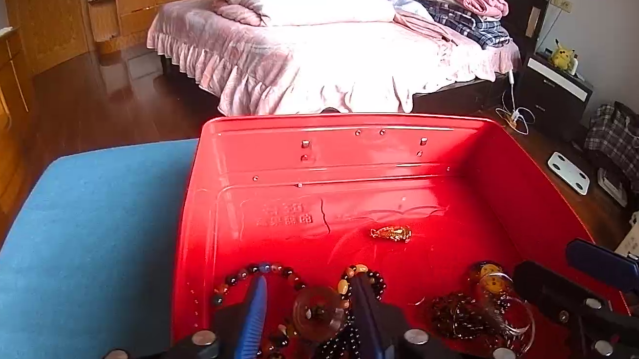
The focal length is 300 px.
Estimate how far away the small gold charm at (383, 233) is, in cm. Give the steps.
Actual span ~ 3.2 cm
Edge pixels: (369, 232), (411, 235)
Span in pixels = sqrt((411 - 369)**2 + (235 - 232)**2) = 42 px
Depth = focal length * actual span / span in pixels = 300 * 3.2 / 42 = 22.9 cm
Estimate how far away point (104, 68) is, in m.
2.047
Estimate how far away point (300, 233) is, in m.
0.218
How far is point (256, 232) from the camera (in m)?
0.217
